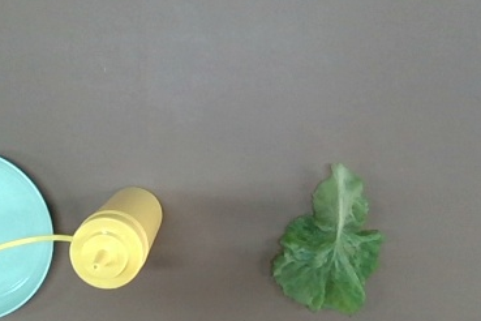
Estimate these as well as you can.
Prompt: For the green lettuce leaf to end up at the yellow squeeze bottle, does it shift right or left? Answer in JSON.
Response: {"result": "left"}

Prompt: Is the green lettuce leaf too wide to grasp if the fingers open to 5.5 centimetres? Answer in JSON.
Response: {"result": true}

